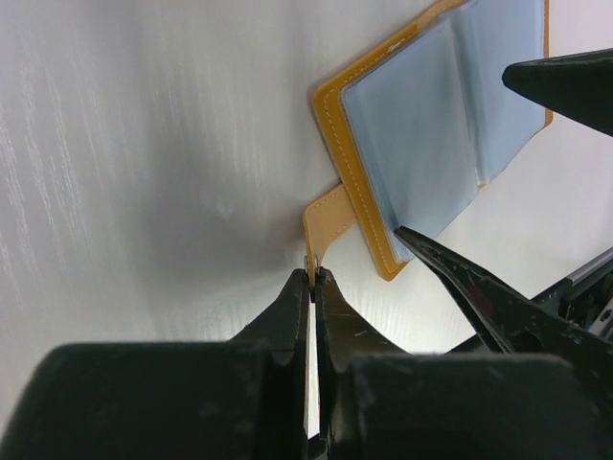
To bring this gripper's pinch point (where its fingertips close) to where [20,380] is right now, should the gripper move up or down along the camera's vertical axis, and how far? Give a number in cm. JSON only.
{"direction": "down", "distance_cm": 2.4}

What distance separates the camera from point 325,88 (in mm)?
135

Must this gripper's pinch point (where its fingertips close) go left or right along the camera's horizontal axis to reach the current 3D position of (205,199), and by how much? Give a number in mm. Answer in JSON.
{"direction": "left", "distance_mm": 36}

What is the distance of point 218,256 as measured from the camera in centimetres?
13.3

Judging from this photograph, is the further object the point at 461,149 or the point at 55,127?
the point at 461,149

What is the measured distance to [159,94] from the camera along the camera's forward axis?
0.348ft

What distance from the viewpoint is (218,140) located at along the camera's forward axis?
0.120 metres

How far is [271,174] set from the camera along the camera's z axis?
13.6cm

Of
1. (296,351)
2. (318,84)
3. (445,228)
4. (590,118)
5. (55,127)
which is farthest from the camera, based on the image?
(445,228)

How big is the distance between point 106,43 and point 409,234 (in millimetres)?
126

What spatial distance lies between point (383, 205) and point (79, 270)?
4.63 inches

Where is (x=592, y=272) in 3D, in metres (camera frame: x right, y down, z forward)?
(0.301, 0.045, 0.397)

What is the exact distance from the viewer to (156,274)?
0.122 metres

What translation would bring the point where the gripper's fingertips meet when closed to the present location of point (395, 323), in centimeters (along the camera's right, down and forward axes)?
(4.7, 3.4, 6.3)

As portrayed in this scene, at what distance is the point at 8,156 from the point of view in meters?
0.090

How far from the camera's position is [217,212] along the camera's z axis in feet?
0.419

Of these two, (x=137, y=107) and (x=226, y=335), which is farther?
(x=226, y=335)

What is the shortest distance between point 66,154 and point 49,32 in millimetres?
29

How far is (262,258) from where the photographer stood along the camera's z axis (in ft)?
0.474

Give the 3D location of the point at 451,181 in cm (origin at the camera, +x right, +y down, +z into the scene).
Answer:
(7.2, -2.5, 19.1)

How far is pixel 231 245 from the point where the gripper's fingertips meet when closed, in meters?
0.036

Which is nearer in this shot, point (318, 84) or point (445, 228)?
point (318, 84)

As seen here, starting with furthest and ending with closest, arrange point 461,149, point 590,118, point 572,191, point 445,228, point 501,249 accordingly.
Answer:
point 572,191 > point 501,249 > point 445,228 > point 461,149 > point 590,118

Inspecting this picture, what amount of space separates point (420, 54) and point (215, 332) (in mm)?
139

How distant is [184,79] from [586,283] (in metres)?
0.441

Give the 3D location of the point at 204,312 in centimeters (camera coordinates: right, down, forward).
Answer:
(-3.9, 3.0, 13.7)

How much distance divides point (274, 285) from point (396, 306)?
8.6 cm
